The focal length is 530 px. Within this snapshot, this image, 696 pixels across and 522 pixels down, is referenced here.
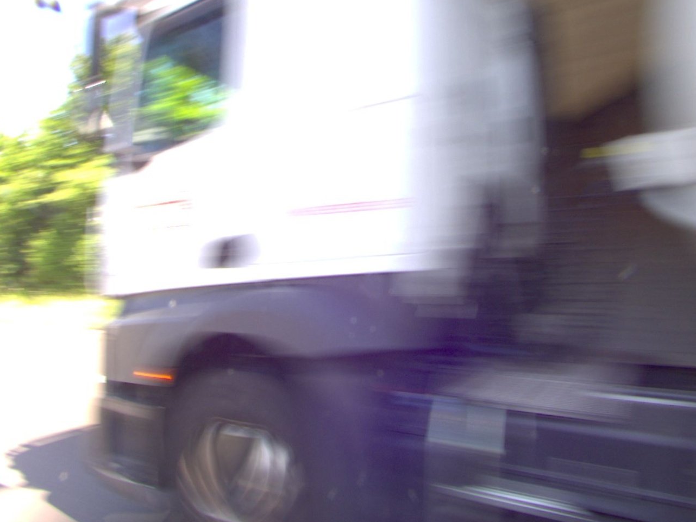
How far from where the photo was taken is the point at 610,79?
1935 mm

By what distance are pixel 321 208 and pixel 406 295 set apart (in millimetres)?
536

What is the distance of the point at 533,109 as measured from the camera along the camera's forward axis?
6.15 feet

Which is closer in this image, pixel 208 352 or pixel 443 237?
pixel 443 237

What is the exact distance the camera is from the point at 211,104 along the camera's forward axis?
2.53 meters

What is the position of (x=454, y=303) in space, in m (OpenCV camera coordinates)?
(0.38, 0.14, 1.90)

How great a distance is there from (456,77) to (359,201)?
1.91 ft

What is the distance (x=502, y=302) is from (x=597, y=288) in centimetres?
30

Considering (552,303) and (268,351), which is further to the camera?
(268,351)

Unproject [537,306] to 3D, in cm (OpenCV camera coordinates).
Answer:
(64, 15, 181)

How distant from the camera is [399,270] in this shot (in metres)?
2.13

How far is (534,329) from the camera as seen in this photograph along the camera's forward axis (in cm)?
181

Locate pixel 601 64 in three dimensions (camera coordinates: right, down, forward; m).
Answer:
(0.85, -0.63, 1.81)

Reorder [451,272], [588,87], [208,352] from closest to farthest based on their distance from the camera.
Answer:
[588,87] → [451,272] → [208,352]

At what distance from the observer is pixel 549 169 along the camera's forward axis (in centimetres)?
185

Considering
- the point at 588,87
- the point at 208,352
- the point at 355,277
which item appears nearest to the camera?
the point at 588,87

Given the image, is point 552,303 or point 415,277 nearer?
point 552,303

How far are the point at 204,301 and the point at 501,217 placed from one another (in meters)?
1.58

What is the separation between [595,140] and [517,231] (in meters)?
0.37

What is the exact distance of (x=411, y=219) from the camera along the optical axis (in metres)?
2.11

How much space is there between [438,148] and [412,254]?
0.40 m

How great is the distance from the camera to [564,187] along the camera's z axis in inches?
72.0

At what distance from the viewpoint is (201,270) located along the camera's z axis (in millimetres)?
2700
